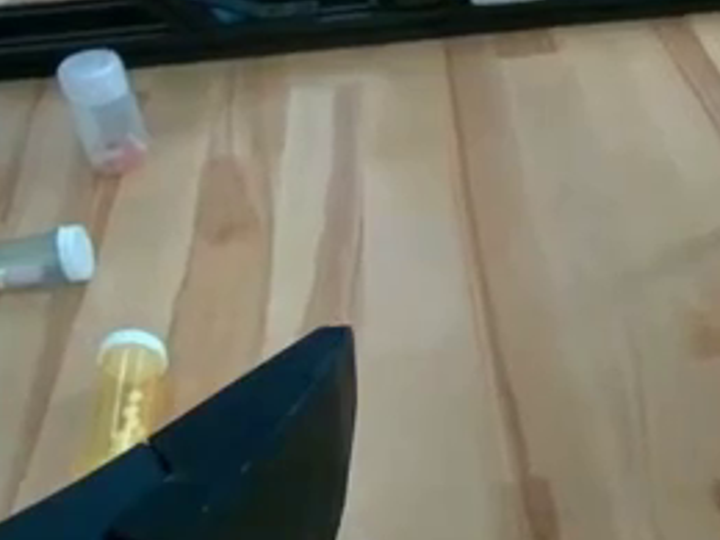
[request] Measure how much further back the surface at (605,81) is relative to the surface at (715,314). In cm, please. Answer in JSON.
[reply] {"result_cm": 14.8}
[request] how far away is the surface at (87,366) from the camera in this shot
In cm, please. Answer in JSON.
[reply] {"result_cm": 40.4}
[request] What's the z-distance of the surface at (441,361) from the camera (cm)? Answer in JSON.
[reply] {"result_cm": 37.6}
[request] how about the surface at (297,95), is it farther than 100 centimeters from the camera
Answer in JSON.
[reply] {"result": false}
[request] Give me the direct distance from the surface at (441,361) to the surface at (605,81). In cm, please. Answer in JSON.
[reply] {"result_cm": 23.7}
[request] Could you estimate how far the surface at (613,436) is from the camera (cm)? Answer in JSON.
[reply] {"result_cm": 33.5}
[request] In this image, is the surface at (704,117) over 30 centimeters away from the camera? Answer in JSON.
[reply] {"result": true}
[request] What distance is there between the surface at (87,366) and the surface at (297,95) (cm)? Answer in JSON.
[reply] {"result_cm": 22.1}
